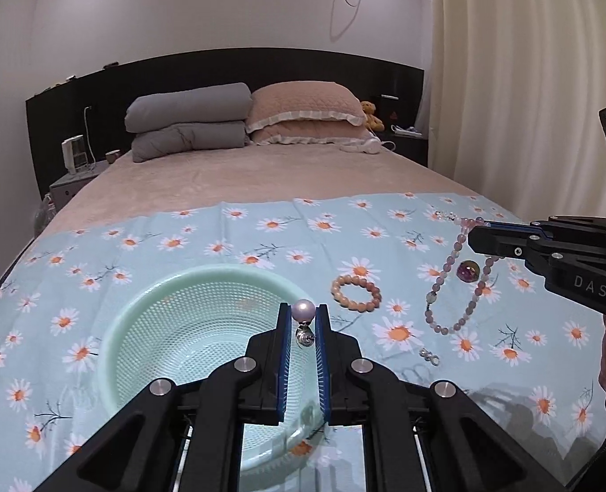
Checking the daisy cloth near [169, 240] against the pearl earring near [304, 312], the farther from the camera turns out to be the daisy cloth.
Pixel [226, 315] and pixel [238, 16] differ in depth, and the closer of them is pixel [226, 315].
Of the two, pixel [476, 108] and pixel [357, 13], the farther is pixel [357, 13].
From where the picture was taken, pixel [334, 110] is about 4.3 ft away.
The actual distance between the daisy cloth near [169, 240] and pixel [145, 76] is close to 4.8 ft.
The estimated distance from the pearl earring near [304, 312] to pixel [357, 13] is 7.0 ft.
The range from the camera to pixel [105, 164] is 4.2 ft.
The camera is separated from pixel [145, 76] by 4.0 ft.
